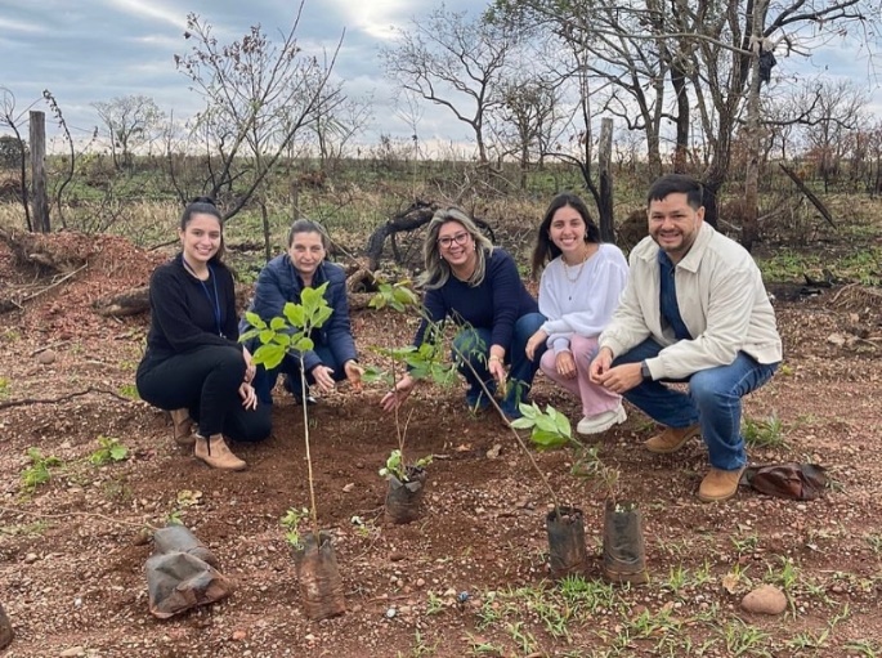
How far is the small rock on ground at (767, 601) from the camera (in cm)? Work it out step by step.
Opposite edges: (741, 600), (787, 604)
Physical size ≈ 12.8 cm
Apparent size = sqrt((787 - 741)^2 + (604 - 600)^2) = 46 px
Focal length ≈ 780 px
Distance = focal length * physical size / apparent size = 780 * 12.8 / 46 = 217.0 cm
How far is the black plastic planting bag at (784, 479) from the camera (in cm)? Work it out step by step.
Opposite edges: (742, 477), (827, 484)
Physical size ≈ 31.3 cm
Apparent size = sqrt((827 - 742)^2 + (484 - 477)^2) = 85 px
Distance = focal length * physical size / apparent size = 780 * 31.3 / 85 = 287.2 cm
